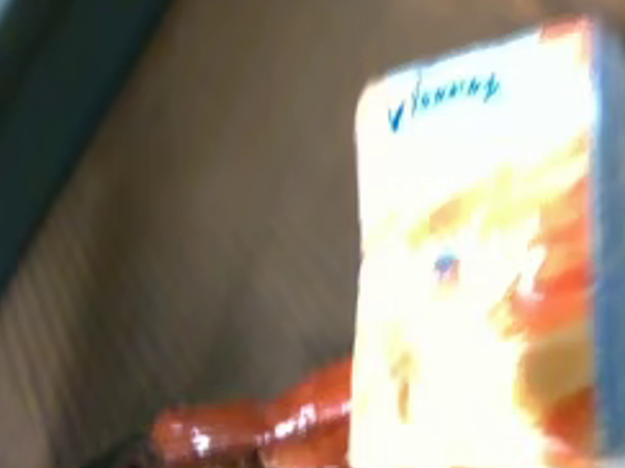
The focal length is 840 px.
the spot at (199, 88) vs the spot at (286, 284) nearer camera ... The spot at (286, 284).
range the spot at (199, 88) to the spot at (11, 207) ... 7.7cm.
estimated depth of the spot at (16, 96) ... 26.9cm.
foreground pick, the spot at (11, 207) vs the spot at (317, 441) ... The spot at (317, 441).
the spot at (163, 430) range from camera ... 18.4cm.
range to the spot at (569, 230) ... 12.5cm.
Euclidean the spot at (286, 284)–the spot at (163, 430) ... 4.6cm.
